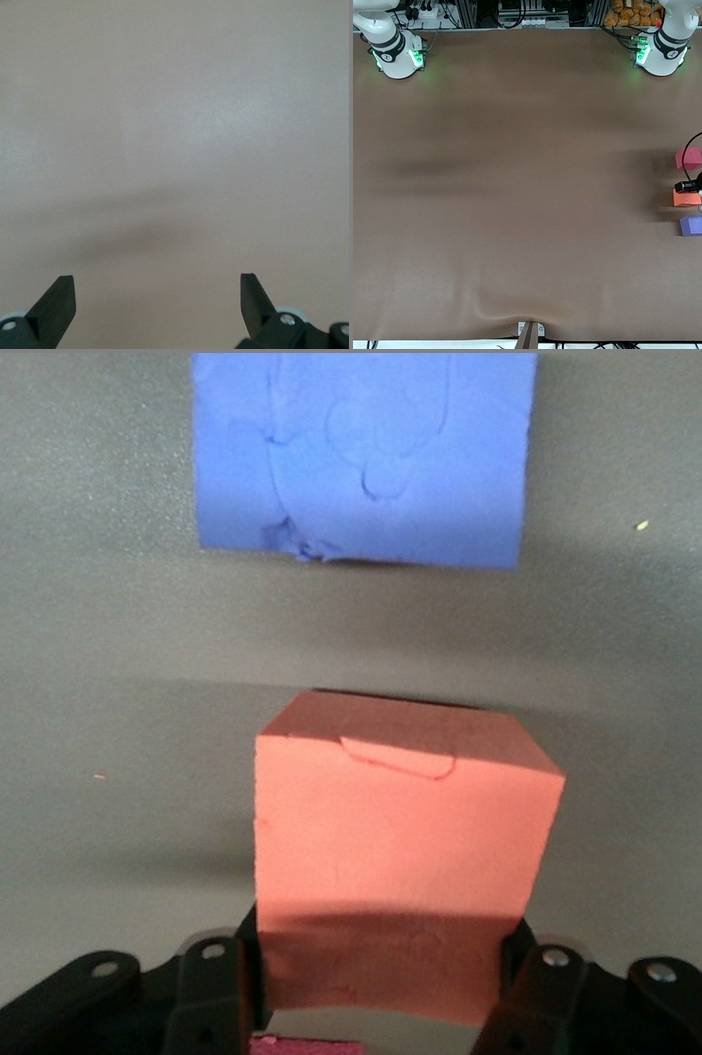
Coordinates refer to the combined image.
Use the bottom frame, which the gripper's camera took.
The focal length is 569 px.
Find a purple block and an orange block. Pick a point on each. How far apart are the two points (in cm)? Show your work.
Purple block: at (363, 453), depth ≈ 10.3 cm
Orange block: at (400, 858), depth ≈ 12.1 cm
Difference across the image ≈ 7.9 cm
Depth difference = 12.1 - 10.3 = 1.8 cm
Straight-line distance = √(difference across the image² + depth difference²) = √(7.9² + 1.8²) = 8.1 cm
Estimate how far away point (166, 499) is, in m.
0.16
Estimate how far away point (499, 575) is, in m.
0.17
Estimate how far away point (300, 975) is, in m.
0.13
